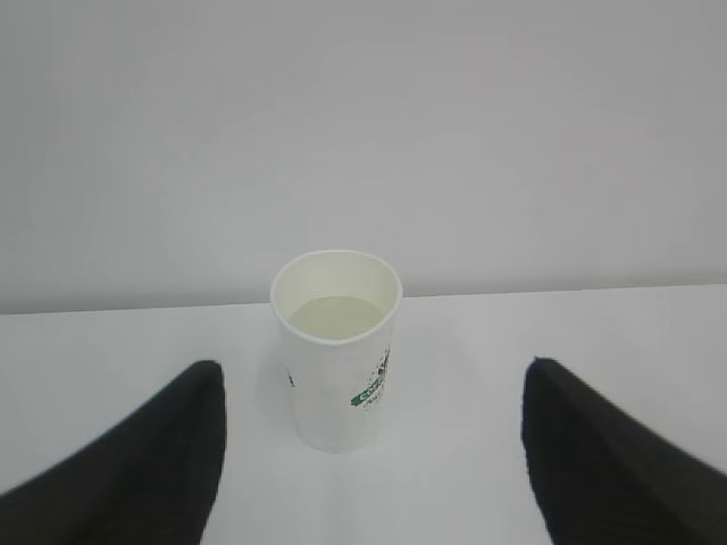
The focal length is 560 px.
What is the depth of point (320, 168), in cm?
45.4
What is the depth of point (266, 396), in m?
0.419
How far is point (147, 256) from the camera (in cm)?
49.8
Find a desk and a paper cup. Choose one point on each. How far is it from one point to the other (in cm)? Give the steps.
Desk: at (568, 329), depth ≈ 48.5 cm
Paper cup: at (337, 346), depth ≈ 29.9 cm
Offset across the image ≈ 19.2 cm
Depth offset = 48.5 − 29.9 = 18.6 cm
Distance = √(offset across the image² + depth offset²) = √(19.2² + 18.6²) = 26.7 cm
